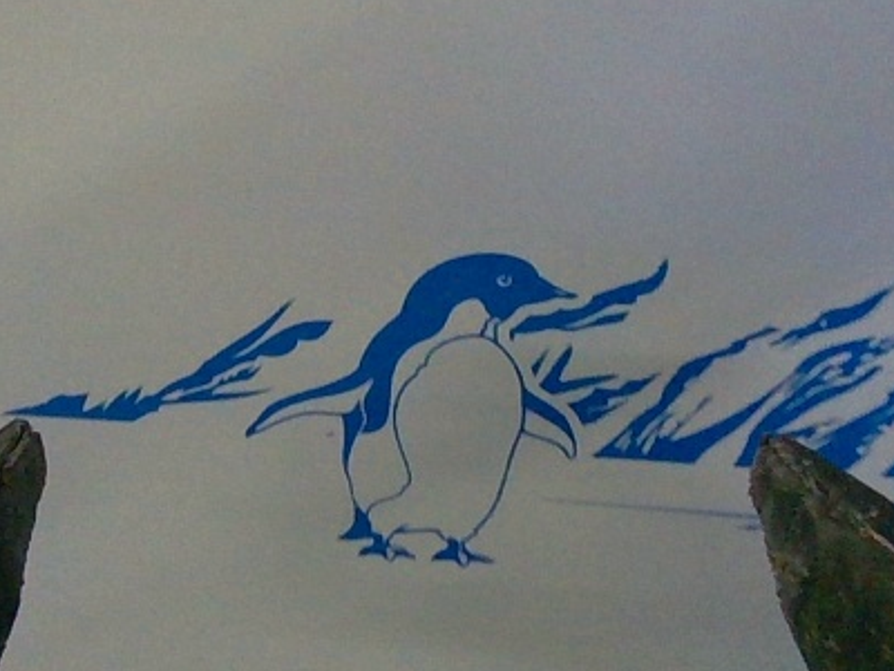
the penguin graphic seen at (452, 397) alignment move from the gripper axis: Right by 0.029 m / down by 0.084 m
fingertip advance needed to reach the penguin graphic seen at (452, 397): 0.120 m
